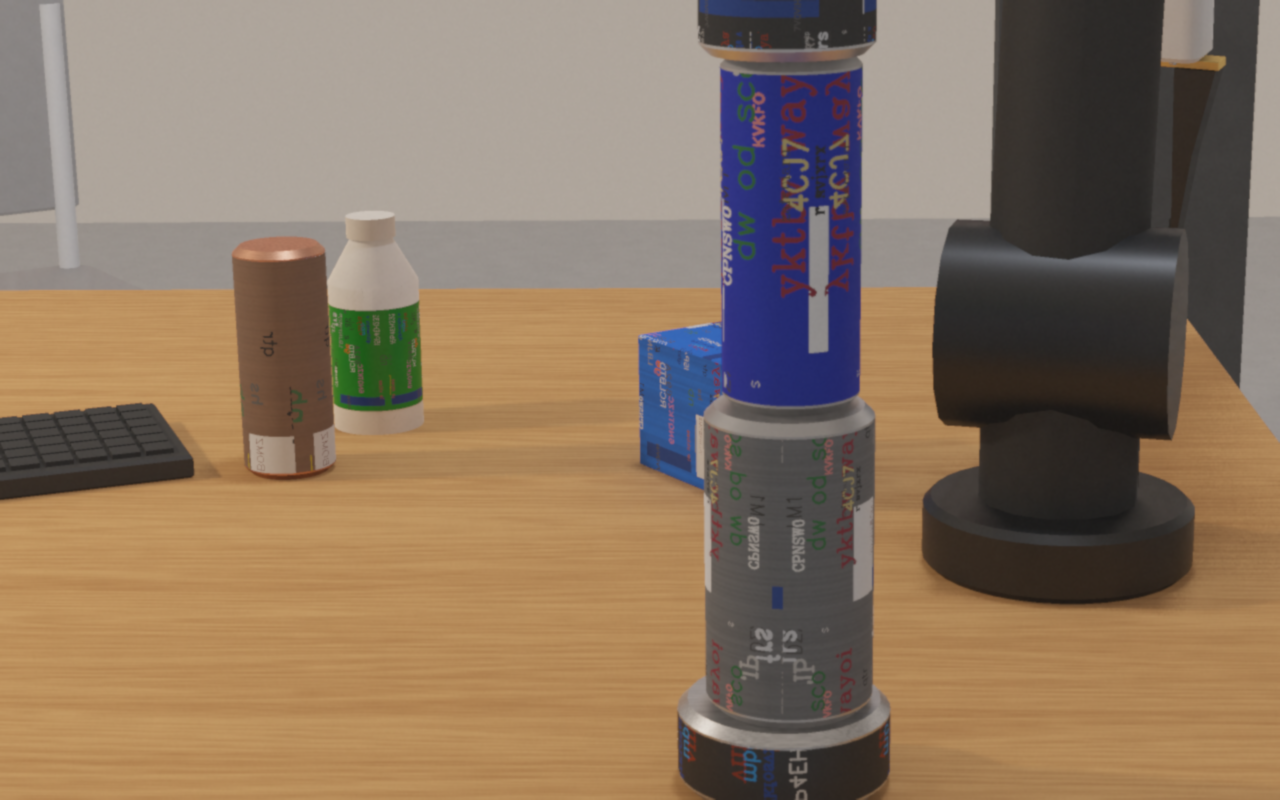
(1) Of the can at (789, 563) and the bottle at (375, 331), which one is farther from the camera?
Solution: The bottle.
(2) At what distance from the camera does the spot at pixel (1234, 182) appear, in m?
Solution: 2.75 meters.
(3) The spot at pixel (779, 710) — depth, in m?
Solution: 0.91 meters.
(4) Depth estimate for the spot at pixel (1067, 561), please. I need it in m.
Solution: 1.14 meters.
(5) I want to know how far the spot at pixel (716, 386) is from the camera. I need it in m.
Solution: 1.31 meters.
